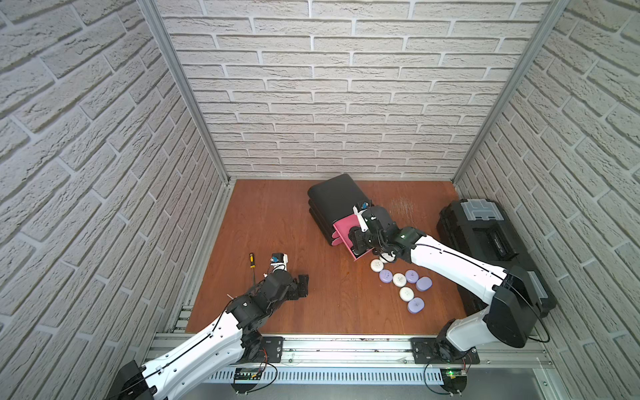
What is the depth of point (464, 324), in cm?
59.4
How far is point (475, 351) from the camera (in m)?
0.754
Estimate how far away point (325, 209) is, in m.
0.910
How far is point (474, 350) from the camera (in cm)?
75.5
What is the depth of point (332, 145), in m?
1.116
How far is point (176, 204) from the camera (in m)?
0.869
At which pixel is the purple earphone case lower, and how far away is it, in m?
(415, 304), 0.826 m
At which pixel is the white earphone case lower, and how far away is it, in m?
(406, 294), 0.853 m
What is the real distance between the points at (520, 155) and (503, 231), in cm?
29.6
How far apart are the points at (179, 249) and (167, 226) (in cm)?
11.4
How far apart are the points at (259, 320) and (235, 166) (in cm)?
83.7
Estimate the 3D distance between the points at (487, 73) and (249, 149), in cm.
100.3
